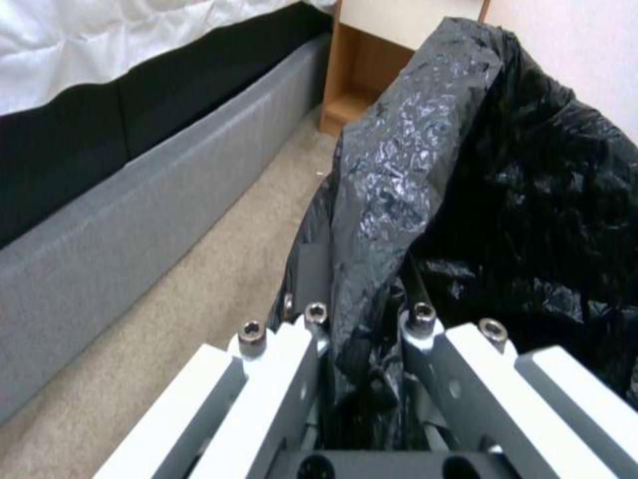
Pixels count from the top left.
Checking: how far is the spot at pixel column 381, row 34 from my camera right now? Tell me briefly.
About 36.0 inches.

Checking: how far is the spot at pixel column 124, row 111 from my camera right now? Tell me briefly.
About 18.6 inches.

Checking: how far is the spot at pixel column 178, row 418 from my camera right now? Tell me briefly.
About 2.7 inches.

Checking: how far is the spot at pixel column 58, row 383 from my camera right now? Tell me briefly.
About 18.8 inches.

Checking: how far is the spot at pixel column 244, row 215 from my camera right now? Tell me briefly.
About 30.8 inches.

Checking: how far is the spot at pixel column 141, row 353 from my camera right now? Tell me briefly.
About 20.9 inches.

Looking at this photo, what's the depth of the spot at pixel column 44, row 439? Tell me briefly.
The camera is 17.1 inches from the spot at pixel column 44, row 439.

